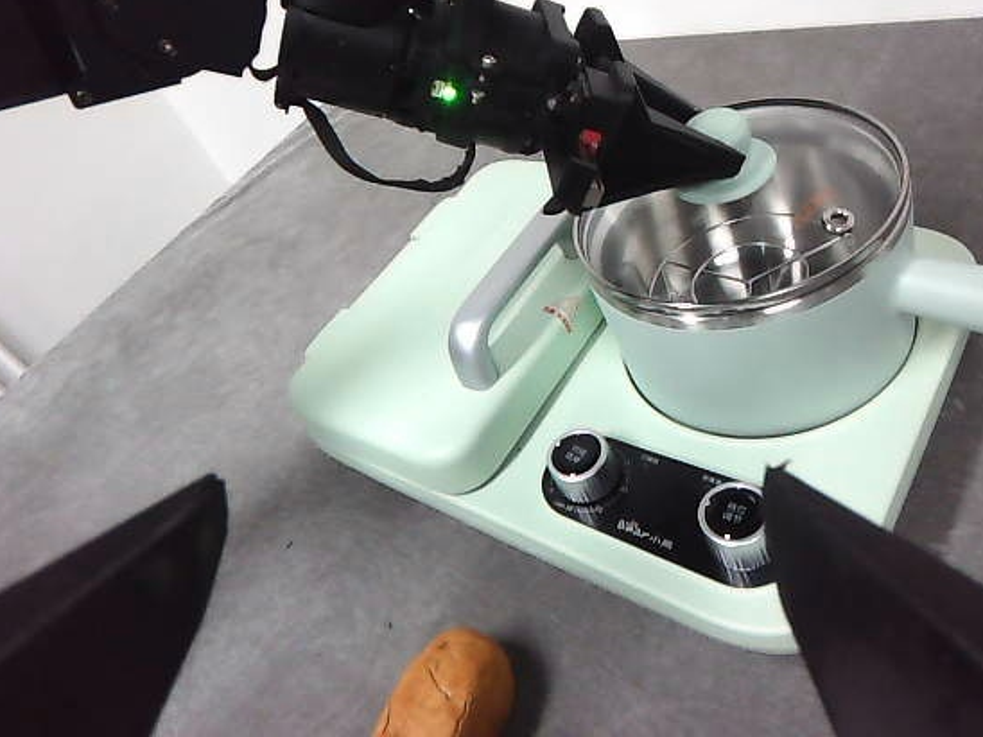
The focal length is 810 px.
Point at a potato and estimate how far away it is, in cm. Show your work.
Position in the image: (452, 691)
Edge pixels: (399, 682), (513, 682)
Span in the image = 513 - 399 = 114 px
Real span ≈ 5.6 cm
Depth = focal length * real span / span in the image = 810 * 5.6 / 114 = 39.8 cm
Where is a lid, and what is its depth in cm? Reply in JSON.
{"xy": [641, 257], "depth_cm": 41.4}
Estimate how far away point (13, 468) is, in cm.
74.0
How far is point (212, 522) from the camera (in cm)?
11.8
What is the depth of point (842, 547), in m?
0.10
